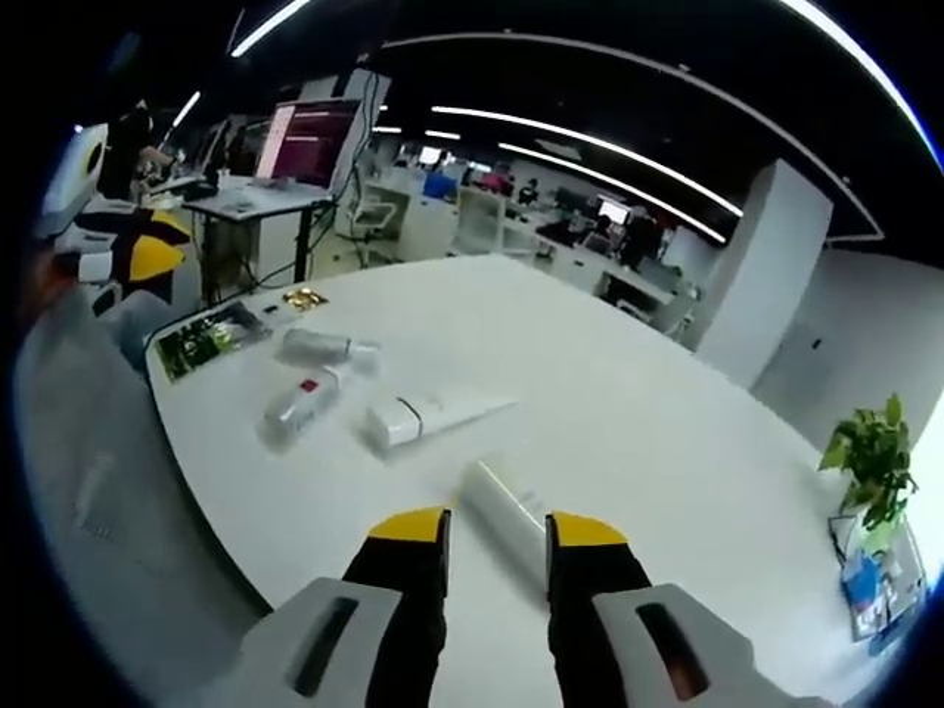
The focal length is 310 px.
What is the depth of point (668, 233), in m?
3.92
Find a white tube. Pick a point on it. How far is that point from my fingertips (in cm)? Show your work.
Where the fingertips would meet: pixel (517, 496), depth ≈ 12.8 cm
White tube: pixel (398, 421), depth ≈ 25.9 cm
Forward = object depth − fingertip depth = 25.9 − 12.8 = 13.1 cm
Right of the fingertips ≈ -9.1 cm
Down from the fingertips ≈ -1.0 cm
Distance = √(forward² + right² + down²) = √(13.1² + (-9.1)² + (-1.0)²) = 16.0 cm
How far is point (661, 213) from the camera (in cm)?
385.3
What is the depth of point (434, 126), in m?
4.09
